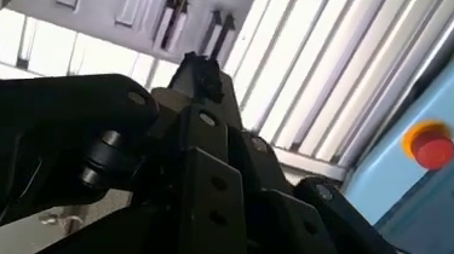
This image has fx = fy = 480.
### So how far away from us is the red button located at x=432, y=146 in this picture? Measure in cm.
The depth is 35.6cm.

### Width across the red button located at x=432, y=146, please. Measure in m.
About 0.029m.

